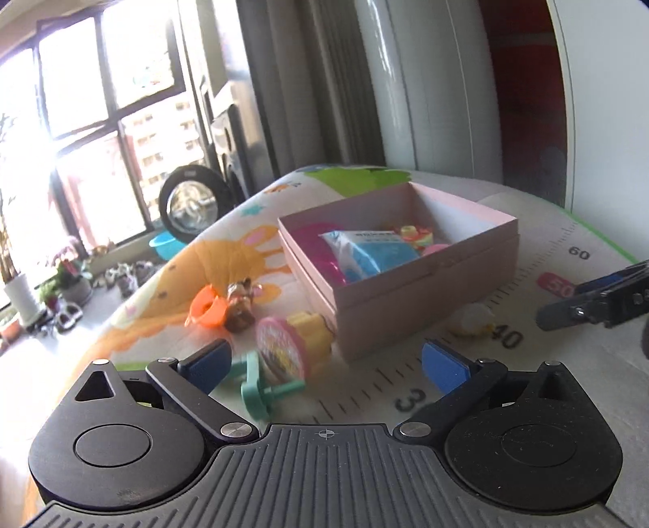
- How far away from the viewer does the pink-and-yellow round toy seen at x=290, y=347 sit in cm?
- About 20.3 cm
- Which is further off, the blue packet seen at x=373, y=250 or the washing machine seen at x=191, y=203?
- The washing machine
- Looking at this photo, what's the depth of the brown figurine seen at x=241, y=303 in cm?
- About 29.6 cm
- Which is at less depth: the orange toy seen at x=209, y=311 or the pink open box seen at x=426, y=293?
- The pink open box
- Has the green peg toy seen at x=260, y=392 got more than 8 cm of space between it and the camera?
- Yes
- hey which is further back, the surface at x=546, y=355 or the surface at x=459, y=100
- The surface at x=459, y=100
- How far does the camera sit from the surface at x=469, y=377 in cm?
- About 9.3 cm
